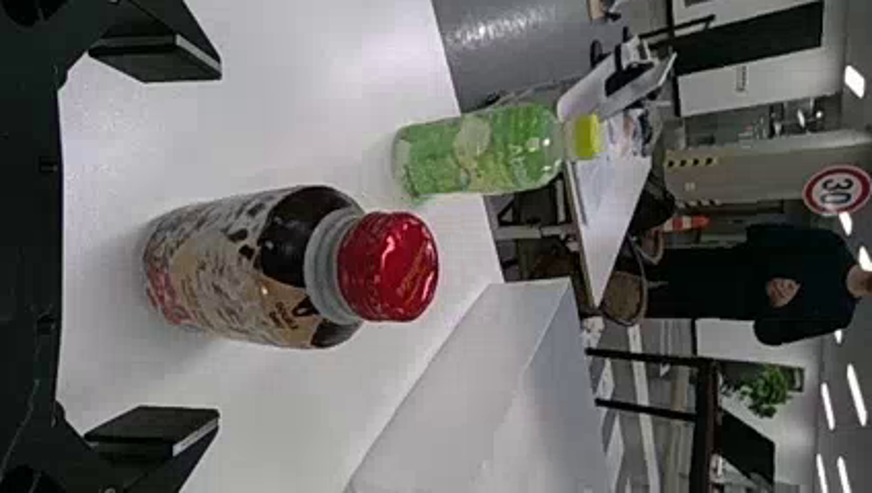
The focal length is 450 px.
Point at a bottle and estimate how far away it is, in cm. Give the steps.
Pixel: (280, 268)
Edges: (291, 190), (291, 346)
Size in the image = 346 - 190 = 156 px
Physical size ≈ 5.7 cm
Depth = focal length * physical size / size in the image = 450 * 5.7 / 156 = 16.4 cm
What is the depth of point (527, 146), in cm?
29.6
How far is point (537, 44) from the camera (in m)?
3.061
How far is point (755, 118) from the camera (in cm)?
793.1
